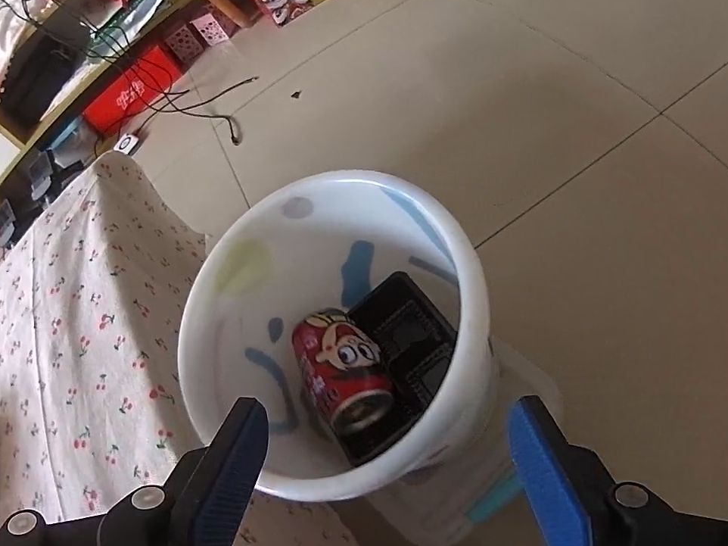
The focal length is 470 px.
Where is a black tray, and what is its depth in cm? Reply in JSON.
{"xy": [406, 352], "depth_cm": 34.9}
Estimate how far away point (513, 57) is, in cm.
70.0
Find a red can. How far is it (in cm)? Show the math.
Position in the image: (342, 371)
Edges: (303, 397), (377, 344)
Size in the image = √((377 - 303)² + (397 - 344)²) = 91 px
Real size ≈ 6.5 cm
Depth = focal length × real size / size in the image = 470 × 6.5 / 91 = 33.6 cm
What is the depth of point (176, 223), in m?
0.525
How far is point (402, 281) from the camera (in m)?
0.364
